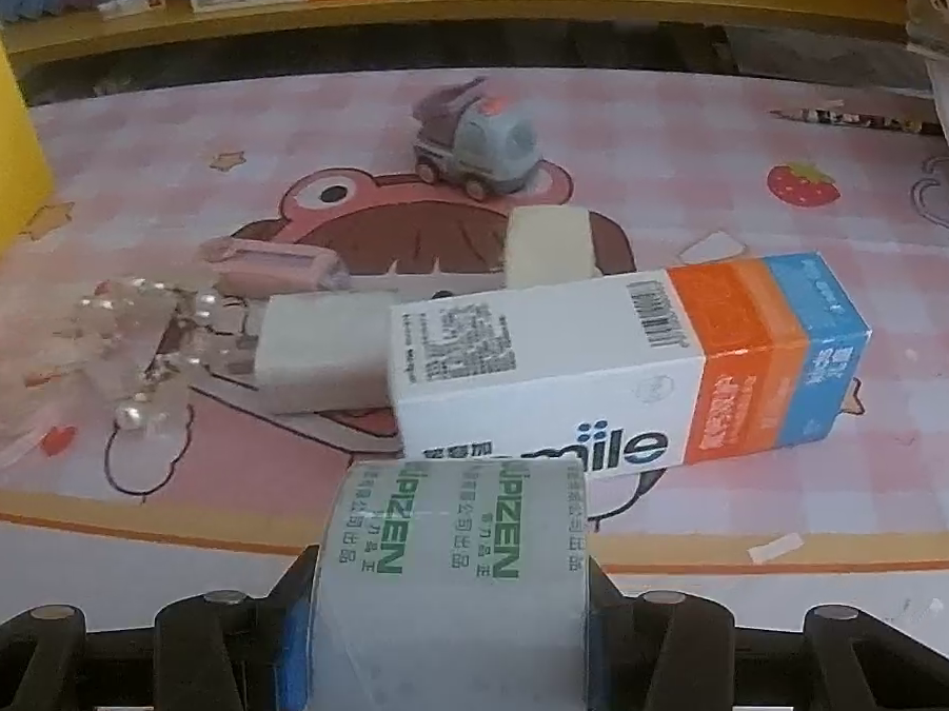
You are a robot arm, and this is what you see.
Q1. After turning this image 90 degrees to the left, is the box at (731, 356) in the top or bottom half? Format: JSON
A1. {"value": "top"}

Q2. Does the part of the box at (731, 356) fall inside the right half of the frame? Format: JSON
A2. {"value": "yes"}

